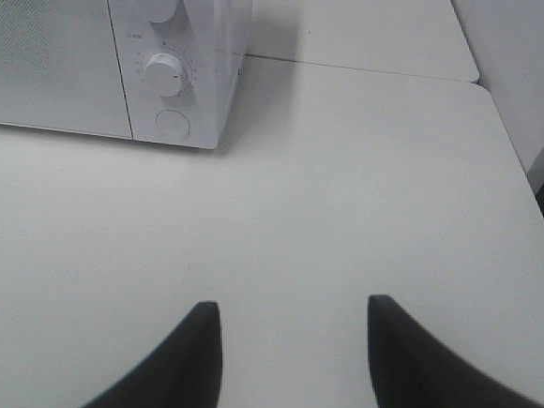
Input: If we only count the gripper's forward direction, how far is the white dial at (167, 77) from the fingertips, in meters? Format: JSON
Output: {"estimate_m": 0.349}
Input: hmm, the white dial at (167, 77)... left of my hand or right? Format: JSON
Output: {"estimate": "left"}
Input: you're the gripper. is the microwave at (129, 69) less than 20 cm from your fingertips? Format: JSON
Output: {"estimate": false}
